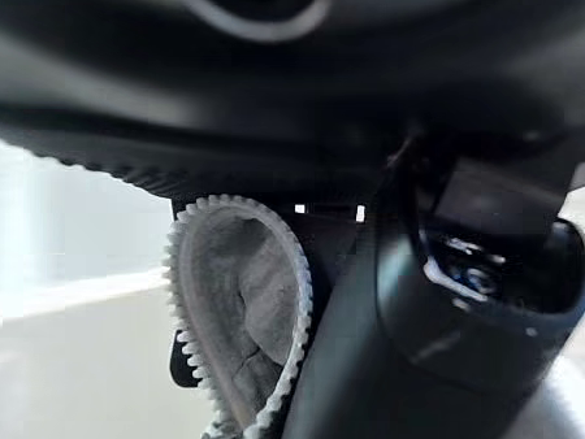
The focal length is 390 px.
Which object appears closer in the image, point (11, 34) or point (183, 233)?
point (11, 34)

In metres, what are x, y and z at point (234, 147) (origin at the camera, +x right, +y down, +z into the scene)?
(-0.009, -0.012, 0.069)

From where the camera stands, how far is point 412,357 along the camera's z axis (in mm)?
62

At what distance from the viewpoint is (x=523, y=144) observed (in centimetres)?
6.4

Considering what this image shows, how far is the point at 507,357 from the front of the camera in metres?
0.059

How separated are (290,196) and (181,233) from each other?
3.0 cm

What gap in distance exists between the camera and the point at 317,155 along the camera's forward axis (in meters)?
0.069

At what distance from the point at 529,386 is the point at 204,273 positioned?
0.255 ft

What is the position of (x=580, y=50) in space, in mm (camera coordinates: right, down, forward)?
(39, -23, 52)

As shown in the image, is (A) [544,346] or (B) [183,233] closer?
(A) [544,346]

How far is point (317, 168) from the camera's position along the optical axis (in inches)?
2.92

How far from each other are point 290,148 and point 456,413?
0.056 m

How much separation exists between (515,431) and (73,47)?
3.98 inches

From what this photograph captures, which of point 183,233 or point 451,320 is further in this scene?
point 183,233

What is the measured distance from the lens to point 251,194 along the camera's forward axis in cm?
8.9

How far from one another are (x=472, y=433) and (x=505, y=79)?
0.202 ft

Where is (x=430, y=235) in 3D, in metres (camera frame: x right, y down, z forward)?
(0.023, 0.003, 0.065)

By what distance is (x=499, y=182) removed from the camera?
2.44 inches

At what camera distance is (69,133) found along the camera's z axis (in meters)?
0.071

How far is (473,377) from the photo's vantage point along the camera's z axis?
0.061m
